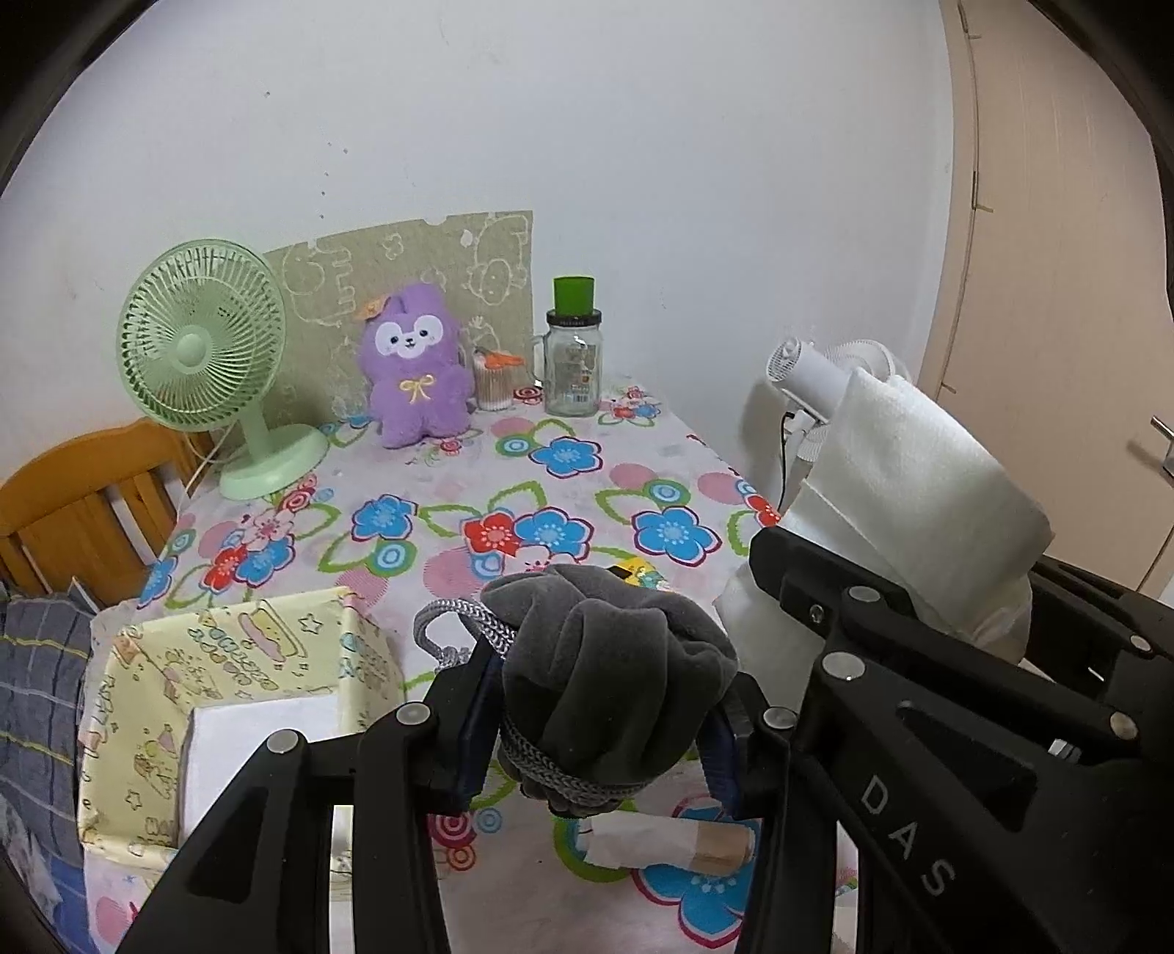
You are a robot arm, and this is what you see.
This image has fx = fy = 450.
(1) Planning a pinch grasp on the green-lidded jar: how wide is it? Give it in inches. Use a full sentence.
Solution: Edge to edge, the green-lidded jar spans 3.0 inches.
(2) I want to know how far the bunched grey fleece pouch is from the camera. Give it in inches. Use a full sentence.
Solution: From the lens, the bunched grey fleece pouch is about 3.0 inches away.
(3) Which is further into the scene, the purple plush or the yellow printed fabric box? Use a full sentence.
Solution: Checking the purple plush against the yellow printed fabric box, the farther from the camera turns out to be the purple plush.
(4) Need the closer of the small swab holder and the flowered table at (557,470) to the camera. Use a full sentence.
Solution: Depth-wise, of the small swab holder and the flowered table, the nearer is the flowered table.
